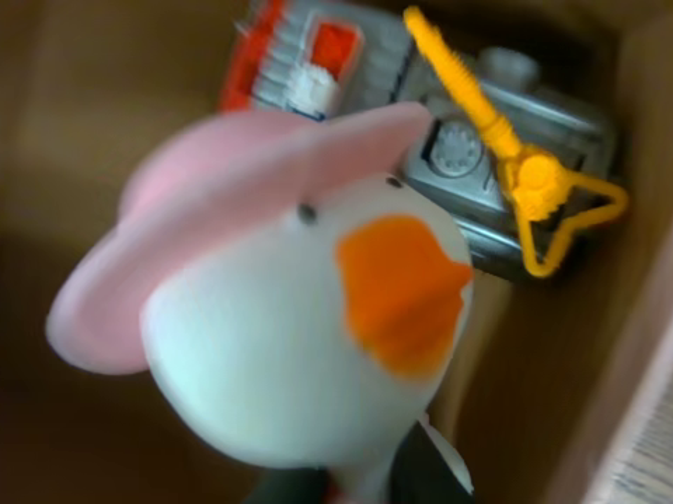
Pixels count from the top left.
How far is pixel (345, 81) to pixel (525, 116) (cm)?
~4.0 cm

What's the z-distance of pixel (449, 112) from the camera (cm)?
Pixel (449, 112) sits about 9.6 cm away.

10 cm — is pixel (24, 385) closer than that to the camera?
no

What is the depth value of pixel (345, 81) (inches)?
Approximately 3.8 in.

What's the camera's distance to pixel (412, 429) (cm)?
It's 7.4 cm away.

